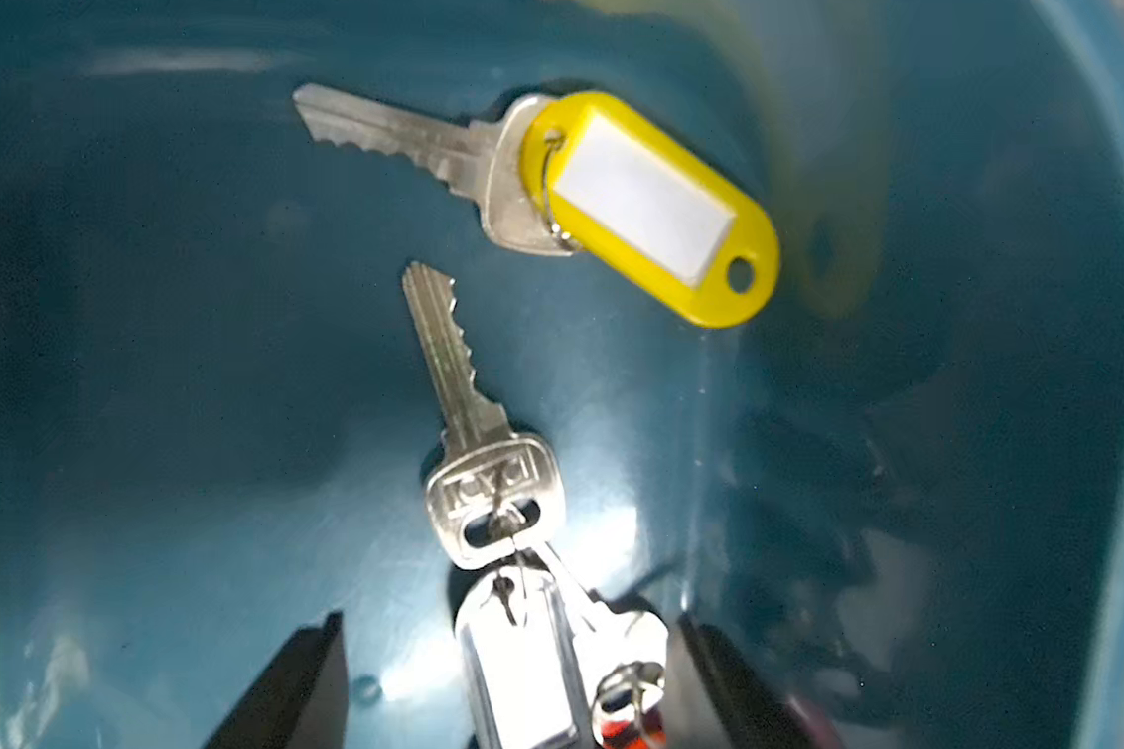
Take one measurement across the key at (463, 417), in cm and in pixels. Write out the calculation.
Real size ≈ 5.2 cm
Endpoints: (405, 271), (516, 549)
Size in pixels = sqrt((516 - 405)^2 + (549 - 271)^2) = 299 px
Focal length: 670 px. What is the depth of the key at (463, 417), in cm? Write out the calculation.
Distance = focal length * real size / size in pixels = 670 * 5.2 / 299 = 11.7 cm
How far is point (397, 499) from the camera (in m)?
0.12
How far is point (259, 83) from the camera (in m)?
0.11
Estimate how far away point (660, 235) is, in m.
0.11
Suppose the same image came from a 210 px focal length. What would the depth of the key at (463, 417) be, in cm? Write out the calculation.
Distance = focal length * real size / size in pixels = 210 * 5.2 / 299 = 3.7 cm
